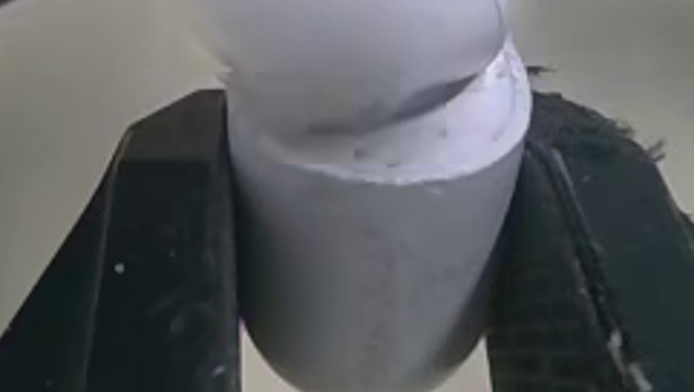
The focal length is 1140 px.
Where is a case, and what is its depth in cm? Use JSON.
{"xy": [355, 59], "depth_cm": 6.6}
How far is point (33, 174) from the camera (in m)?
0.28
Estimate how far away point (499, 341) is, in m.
0.08
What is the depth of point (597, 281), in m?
0.07
